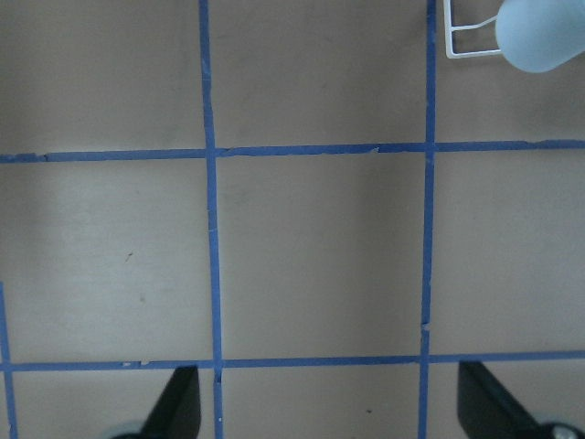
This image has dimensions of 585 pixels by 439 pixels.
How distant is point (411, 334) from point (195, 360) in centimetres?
25.1

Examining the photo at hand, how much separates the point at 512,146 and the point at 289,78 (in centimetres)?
25.2

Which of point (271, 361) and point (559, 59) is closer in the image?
point (559, 59)

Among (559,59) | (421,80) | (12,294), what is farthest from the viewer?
(12,294)

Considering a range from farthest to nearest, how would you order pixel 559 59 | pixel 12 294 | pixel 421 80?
pixel 12 294 → pixel 421 80 → pixel 559 59

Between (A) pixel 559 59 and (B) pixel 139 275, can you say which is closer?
(A) pixel 559 59

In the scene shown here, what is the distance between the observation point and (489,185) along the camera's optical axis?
1.525 feet

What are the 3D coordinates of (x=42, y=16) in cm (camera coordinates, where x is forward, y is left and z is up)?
(44.3, 26.4, 21.3)

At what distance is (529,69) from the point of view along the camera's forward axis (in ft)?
1.215

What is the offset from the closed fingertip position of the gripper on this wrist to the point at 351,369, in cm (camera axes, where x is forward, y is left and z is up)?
(33.2, -5.4, -11.5)

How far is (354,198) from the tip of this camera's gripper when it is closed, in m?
0.322

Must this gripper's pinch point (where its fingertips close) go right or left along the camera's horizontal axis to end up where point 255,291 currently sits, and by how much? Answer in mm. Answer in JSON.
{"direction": "left", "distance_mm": 56}

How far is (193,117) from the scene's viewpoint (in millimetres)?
456

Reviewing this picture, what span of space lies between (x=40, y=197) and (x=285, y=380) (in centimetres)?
34.3

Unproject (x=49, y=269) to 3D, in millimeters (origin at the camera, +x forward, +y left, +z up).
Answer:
(477, 275, -56)

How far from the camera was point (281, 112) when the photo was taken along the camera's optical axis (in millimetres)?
455

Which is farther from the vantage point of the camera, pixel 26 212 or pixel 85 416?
pixel 85 416

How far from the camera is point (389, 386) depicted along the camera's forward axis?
19.47 inches

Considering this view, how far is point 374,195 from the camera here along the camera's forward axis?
18.36 inches

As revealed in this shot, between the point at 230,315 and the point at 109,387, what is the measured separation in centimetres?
16.8

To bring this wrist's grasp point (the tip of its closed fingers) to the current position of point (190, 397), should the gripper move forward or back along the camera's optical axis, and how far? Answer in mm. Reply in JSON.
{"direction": "back", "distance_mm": 27}

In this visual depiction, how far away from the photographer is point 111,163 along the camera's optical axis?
18.19 inches

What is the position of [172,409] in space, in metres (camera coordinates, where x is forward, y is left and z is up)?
(0.117, 0.034, -0.052)

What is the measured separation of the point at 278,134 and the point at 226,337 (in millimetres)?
237

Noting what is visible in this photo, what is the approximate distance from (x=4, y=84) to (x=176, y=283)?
282mm

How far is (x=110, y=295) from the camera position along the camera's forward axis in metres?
0.481

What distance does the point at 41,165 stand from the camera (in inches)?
18.20
